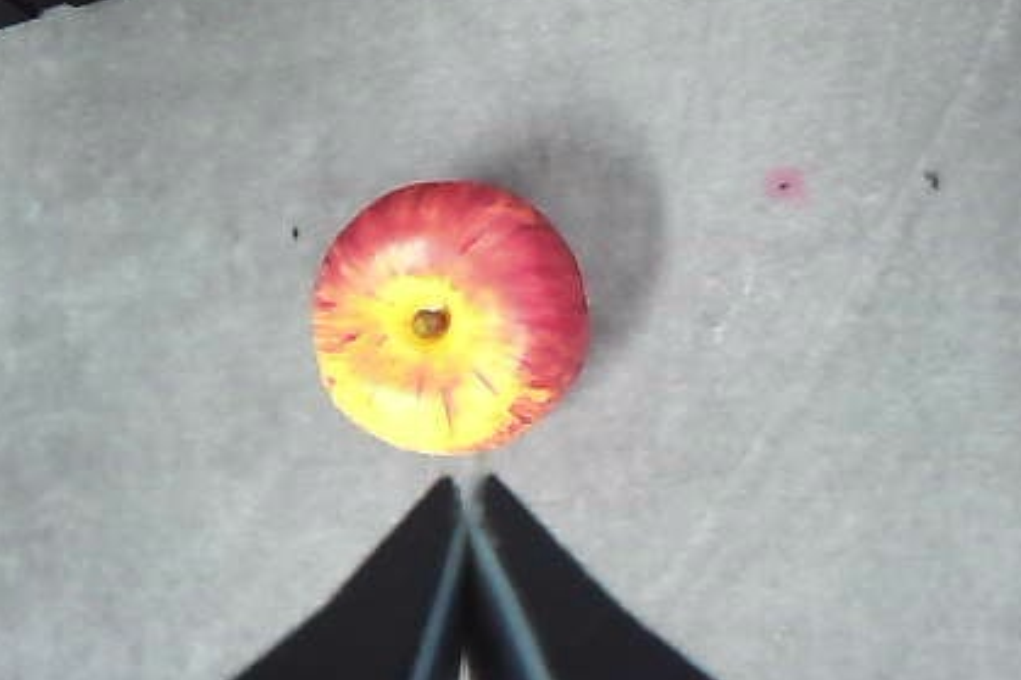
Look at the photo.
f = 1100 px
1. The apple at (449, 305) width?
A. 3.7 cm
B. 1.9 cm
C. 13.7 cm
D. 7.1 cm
D
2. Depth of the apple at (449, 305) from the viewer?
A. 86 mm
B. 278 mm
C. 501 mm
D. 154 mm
B
